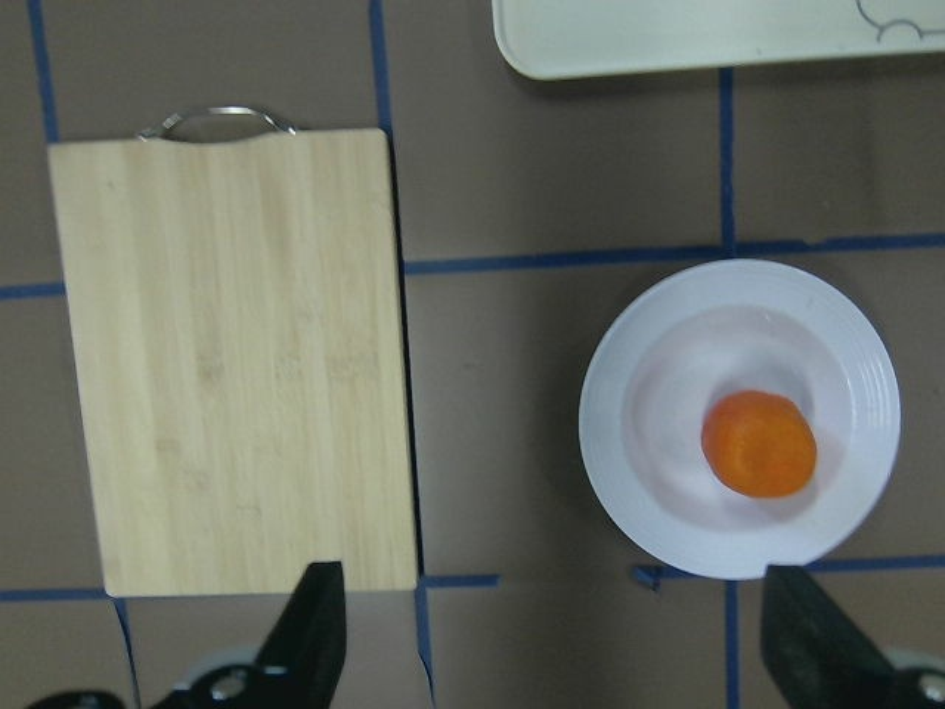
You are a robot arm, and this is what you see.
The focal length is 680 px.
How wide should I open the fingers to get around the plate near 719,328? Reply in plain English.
Around 22.3cm, I'd say.
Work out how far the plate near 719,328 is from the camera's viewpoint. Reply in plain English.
It's 48.6cm away.
